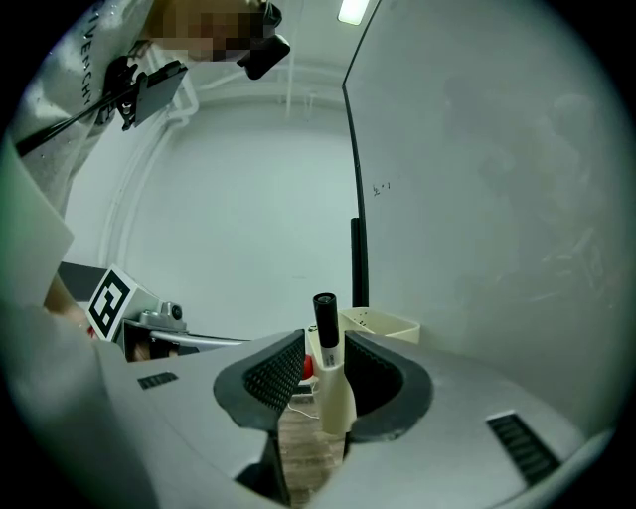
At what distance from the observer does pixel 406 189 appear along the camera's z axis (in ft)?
0.560

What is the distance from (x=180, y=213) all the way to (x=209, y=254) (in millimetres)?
627

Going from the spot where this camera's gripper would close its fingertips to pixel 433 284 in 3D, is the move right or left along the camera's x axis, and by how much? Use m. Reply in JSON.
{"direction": "right", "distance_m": 0.125}

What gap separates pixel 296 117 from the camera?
5.774 feet

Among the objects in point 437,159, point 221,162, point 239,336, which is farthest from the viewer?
point 221,162

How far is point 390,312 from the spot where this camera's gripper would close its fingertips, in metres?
0.138

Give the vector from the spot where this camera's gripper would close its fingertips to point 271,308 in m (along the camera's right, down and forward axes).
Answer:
(-0.435, 0.473, 1.223)

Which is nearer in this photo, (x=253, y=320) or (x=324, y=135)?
(x=253, y=320)

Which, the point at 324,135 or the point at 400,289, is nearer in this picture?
the point at 400,289

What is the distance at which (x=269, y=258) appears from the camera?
139.6 centimetres

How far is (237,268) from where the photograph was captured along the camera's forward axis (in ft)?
4.333

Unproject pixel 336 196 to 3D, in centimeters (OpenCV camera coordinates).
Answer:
(19.9, -64.1, 164.2)

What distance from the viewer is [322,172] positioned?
5.459ft

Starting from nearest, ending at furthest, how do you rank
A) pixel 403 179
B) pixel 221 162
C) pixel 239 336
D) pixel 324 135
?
pixel 403 179, pixel 239 336, pixel 221 162, pixel 324 135

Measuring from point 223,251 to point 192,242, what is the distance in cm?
37.0

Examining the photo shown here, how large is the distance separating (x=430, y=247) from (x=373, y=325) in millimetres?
148

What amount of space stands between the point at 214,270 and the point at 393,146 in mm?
1594

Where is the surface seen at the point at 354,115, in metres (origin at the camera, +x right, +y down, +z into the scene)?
(0.097, -0.376, 0.323)

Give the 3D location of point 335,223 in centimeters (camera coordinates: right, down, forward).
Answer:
(17.7, -31.6, 158.3)

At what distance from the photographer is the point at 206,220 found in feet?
4.331

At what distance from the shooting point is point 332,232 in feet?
5.119

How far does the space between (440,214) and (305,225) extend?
143.6 centimetres

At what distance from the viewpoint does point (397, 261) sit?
0.615ft

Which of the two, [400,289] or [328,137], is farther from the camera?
[328,137]

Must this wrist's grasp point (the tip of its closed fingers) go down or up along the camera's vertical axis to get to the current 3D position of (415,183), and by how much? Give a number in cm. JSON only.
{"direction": "up", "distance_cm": 13.8}

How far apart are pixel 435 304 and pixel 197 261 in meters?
1.729

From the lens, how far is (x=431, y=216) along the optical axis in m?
0.136
